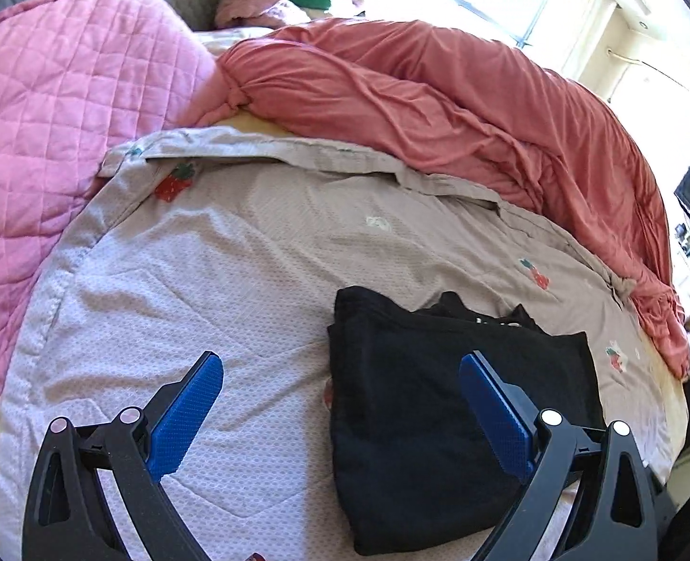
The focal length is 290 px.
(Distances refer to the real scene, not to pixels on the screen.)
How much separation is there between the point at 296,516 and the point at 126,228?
297mm

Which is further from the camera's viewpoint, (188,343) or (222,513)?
(188,343)

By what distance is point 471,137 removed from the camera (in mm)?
472

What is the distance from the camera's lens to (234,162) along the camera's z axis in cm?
31.3

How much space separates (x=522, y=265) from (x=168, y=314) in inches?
19.82

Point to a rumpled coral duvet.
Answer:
(458,104)

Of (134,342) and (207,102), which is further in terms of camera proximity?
(207,102)

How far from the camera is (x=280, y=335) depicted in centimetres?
24.1

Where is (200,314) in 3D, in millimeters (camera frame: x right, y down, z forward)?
(-121, 29, 225)

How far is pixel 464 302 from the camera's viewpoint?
0.338 metres

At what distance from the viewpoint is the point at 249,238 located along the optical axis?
27.9 cm

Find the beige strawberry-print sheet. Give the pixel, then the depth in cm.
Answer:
(245, 258), 27.1 cm

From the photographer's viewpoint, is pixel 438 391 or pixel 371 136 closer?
pixel 438 391

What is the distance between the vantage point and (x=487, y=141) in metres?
0.470

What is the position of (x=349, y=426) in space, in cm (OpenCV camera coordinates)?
(0.4, 11.0, 20.2)

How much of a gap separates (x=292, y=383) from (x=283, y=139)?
11.32 inches

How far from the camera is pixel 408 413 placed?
0.698 feet

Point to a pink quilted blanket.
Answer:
[44, 116]

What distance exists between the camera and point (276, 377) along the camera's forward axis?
220 mm

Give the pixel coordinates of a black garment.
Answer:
(436, 401)

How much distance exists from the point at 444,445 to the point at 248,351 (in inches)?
6.98
